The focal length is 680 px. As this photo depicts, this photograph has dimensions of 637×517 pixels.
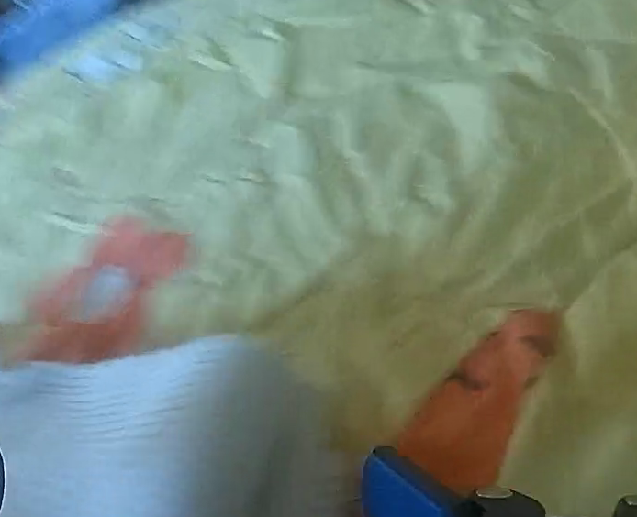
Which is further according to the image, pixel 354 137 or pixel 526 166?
pixel 354 137

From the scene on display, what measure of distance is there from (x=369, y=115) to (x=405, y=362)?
13.8cm

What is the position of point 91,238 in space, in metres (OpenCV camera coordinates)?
(-0.118, -0.011, 0.343)

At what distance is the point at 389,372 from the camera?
20.8cm

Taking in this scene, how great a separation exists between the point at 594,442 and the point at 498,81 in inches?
6.60

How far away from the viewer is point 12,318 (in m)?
0.324

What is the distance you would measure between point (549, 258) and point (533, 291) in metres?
0.013

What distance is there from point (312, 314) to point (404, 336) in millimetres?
39

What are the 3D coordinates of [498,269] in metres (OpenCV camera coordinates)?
(0.059, 0.003, 0.215)

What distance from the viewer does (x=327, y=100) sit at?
32.8cm

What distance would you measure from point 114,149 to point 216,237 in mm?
144

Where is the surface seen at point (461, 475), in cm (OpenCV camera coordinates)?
(4.0, 5.7, 17.4)

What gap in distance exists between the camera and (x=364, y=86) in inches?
12.70

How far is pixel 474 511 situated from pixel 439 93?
0.748 ft

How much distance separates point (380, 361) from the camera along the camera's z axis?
0.212 m

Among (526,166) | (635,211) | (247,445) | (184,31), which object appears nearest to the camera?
(247,445)

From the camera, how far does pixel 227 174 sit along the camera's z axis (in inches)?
12.81

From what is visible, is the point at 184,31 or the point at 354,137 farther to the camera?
the point at 184,31

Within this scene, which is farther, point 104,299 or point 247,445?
point 104,299

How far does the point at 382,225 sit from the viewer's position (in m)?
0.253

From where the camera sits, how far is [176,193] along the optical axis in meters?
0.335

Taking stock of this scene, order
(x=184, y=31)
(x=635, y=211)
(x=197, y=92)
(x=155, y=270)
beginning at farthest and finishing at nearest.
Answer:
1. (x=184, y=31)
2. (x=197, y=92)
3. (x=155, y=270)
4. (x=635, y=211)

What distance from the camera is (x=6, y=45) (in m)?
0.782
